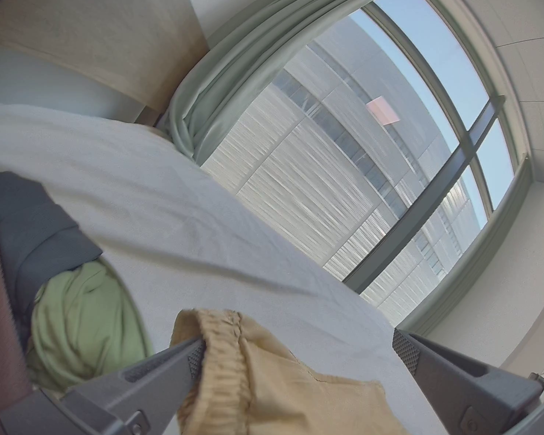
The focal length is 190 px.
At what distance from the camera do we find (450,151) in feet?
3.864

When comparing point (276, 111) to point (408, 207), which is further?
point (408, 207)

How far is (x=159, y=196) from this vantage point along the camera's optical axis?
0.403m

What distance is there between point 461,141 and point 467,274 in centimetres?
124.6

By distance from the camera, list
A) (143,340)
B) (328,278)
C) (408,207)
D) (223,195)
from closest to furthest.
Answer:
(143,340)
(223,195)
(328,278)
(408,207)

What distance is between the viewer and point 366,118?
1.076 metres

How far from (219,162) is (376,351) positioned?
1156 millimetres

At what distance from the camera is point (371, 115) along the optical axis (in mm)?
1072

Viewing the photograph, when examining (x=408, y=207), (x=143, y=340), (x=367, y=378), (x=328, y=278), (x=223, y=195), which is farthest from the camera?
(x=408, y=207)

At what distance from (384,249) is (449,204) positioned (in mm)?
747

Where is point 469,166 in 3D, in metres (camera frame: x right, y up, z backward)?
(1.728, 0.527, -1.145)

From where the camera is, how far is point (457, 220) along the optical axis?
1232mm

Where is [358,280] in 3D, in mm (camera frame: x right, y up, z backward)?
(631, -462, -1262)

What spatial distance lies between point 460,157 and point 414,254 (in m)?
0.942

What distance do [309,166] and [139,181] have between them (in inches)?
36.53

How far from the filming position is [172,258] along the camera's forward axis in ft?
0.899

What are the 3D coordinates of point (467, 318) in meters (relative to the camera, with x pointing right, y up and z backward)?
(1.833, -0.923, -1.066)

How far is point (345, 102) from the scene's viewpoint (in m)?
1.043

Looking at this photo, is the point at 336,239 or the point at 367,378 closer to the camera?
the point at 367,378

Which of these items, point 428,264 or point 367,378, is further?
point 428,264

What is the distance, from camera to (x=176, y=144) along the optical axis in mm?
848

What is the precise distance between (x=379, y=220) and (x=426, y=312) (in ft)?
3.273

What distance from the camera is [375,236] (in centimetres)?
128.8
